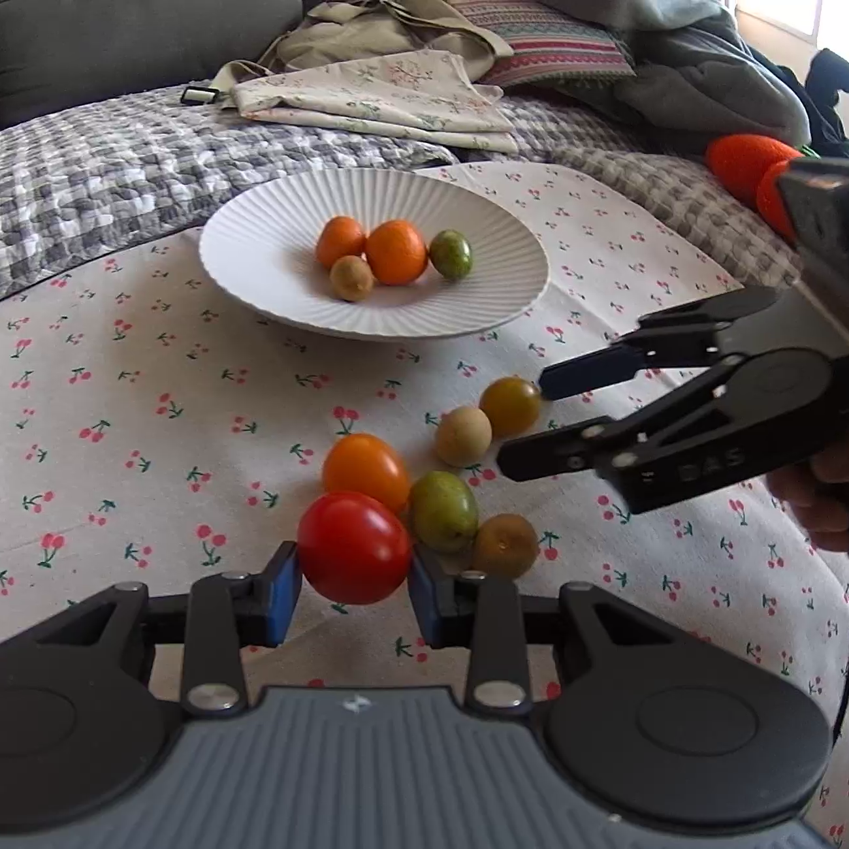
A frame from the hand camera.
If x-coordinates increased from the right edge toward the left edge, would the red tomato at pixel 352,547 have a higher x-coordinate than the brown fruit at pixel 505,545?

yes

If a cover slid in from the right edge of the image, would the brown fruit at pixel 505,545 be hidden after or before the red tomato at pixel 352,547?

before

